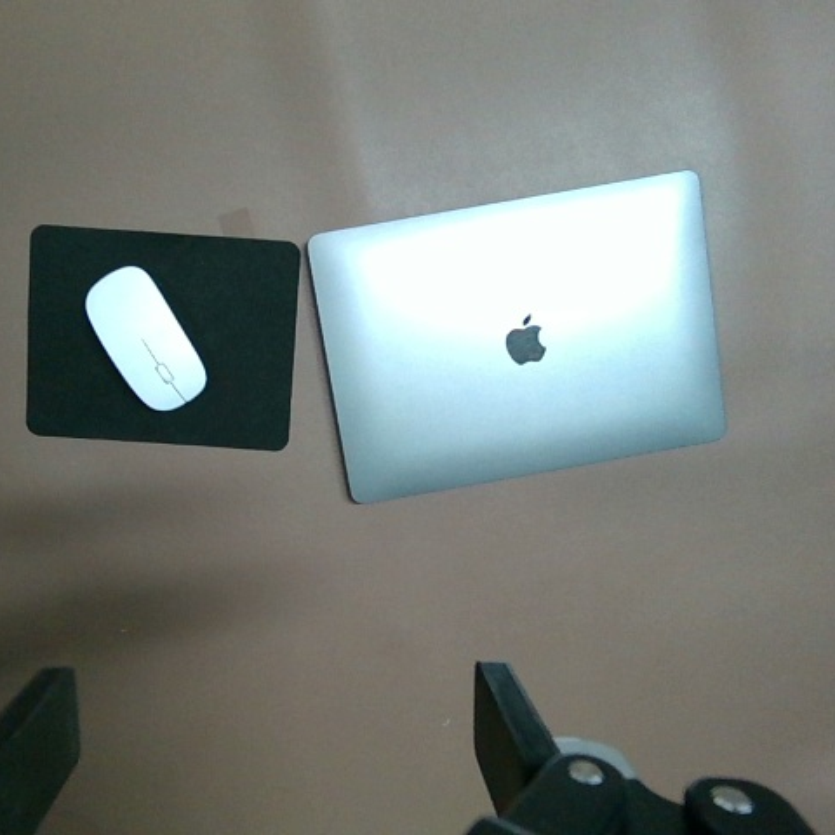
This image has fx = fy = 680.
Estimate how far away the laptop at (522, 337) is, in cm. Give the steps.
Physical span ≈ 30.2 cm
Edges: (329, 370), (712, 305)
Span in pixels = √((712 − 329)² + (370 − 305)²) = 388 px
Distance = focal length × physical span ÷ span in pixels = 680 × 30.2 ÷ 388 = 52.9 cm
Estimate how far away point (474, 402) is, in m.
0.53
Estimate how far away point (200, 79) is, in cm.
50.0
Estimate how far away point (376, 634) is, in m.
0.55
